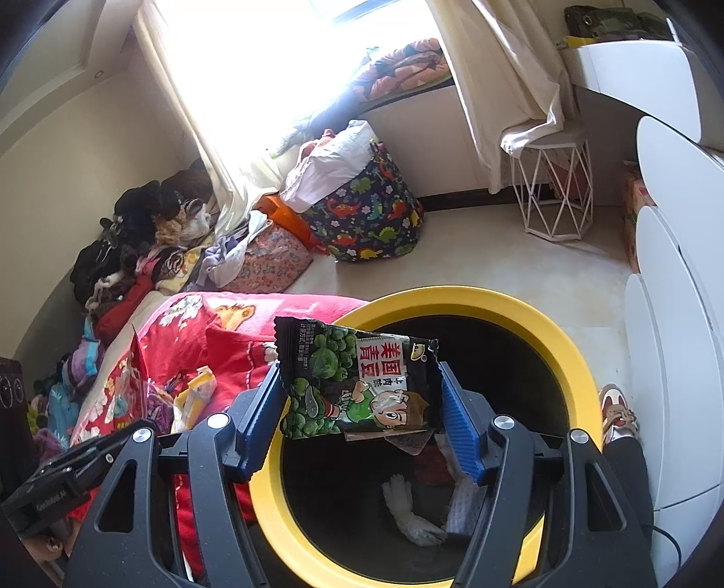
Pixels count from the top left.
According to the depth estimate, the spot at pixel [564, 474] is 0.05 m from the camera.
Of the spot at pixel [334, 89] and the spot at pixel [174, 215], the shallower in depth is the spot at pixel [334, 89].
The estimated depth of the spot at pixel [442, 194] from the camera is 1.35 m.
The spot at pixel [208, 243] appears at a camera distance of 1.60 m.
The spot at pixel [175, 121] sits 1.61 m from the camera.
